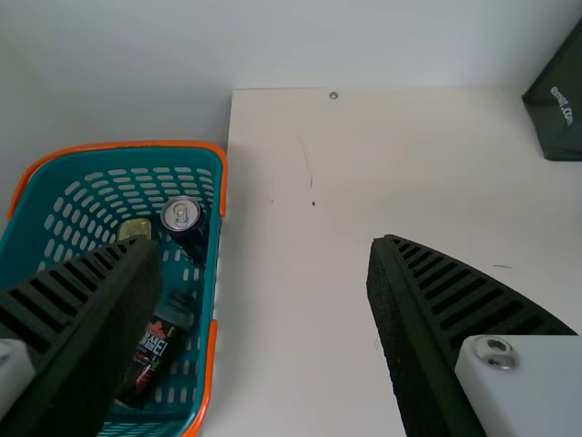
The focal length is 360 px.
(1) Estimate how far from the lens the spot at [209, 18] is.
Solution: It's roughly 49.0 centimeters from the lens.
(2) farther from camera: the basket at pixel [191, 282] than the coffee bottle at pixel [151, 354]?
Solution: Yes.
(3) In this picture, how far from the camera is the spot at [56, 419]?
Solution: Estimated at 6.3 centimeters.
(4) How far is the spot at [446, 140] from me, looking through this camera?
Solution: The camera is 54.5 centimeters from the spot at [446, 140].
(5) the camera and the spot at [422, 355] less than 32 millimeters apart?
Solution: No.
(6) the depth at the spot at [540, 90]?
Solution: It's 54.0 centimeters away.
